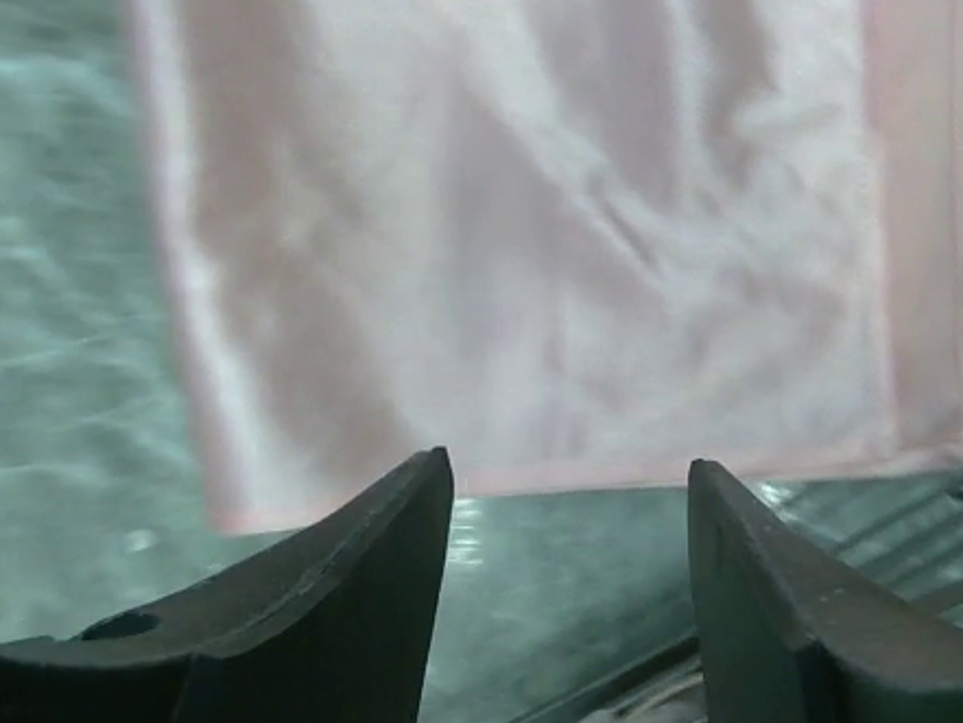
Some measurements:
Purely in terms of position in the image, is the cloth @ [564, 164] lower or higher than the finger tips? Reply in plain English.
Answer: In the image, the cloth @ [564, 164] appears higher than the finger tips.
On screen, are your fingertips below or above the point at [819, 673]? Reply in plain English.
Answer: The fingertips appear above the point at [819, 673] in the image.
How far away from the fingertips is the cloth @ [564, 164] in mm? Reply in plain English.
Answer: The fingertips are 141 millimeters from the cloth.
